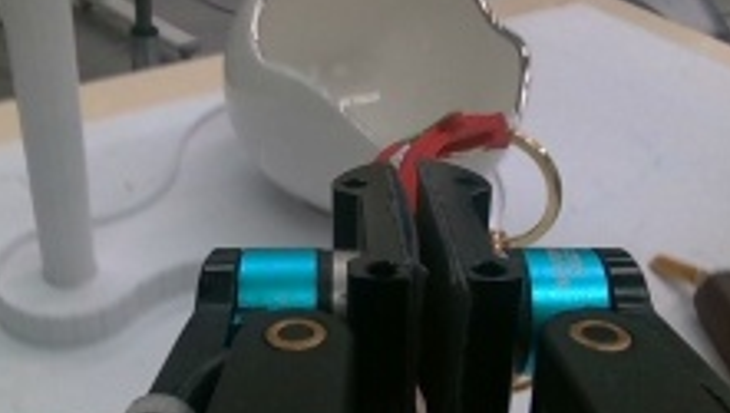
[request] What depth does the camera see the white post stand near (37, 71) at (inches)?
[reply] 8.9 inches.
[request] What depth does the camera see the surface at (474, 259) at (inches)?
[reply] 3.4 inches.
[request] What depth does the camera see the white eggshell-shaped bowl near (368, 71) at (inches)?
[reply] 14.6 inches.
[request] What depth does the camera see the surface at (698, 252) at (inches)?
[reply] 15.0 inches.
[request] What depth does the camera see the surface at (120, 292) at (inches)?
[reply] 10.8 inches.
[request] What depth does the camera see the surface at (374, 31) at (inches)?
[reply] 14.3 inches.
